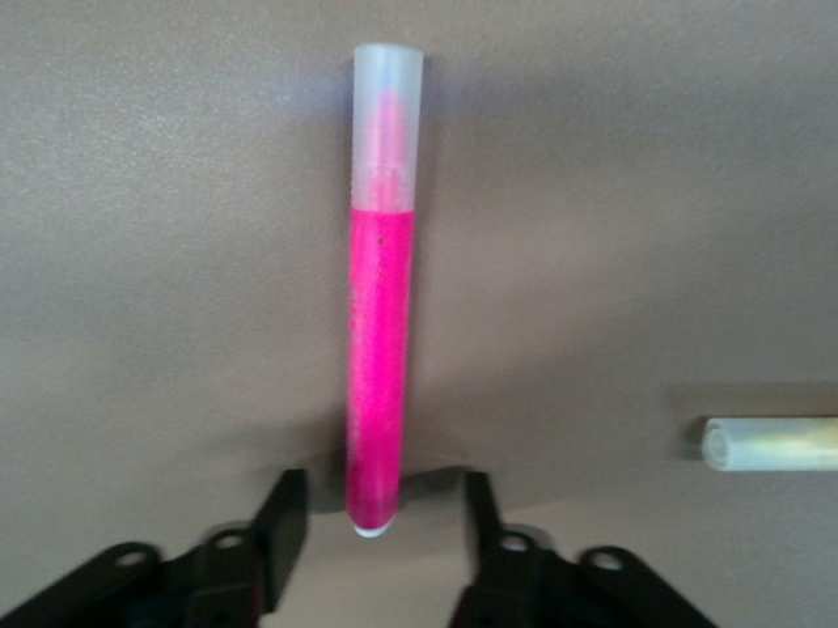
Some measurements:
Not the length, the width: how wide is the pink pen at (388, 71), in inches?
0.6 in
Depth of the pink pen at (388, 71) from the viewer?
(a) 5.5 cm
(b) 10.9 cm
(b) 10.9 cm
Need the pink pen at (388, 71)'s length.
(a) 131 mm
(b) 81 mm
(a) 131 mm
